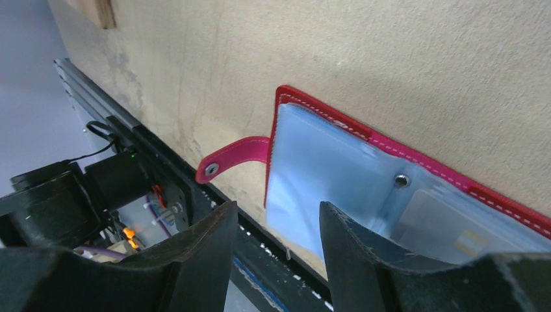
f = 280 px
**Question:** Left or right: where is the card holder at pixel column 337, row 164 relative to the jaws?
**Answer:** Right!

